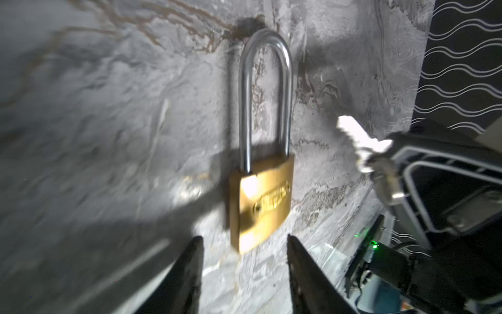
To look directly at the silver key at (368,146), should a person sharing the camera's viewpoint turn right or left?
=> right
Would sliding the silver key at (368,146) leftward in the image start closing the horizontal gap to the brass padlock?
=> yes
